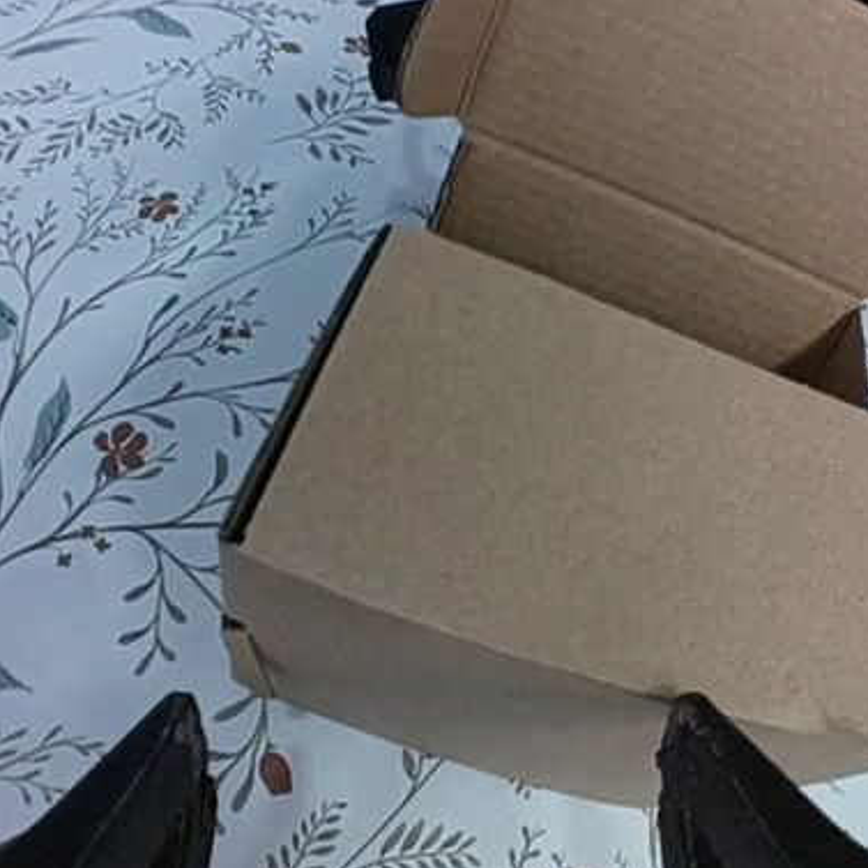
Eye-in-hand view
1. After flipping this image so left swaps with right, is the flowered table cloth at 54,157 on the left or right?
Right
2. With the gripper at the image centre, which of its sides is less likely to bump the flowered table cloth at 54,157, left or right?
Right
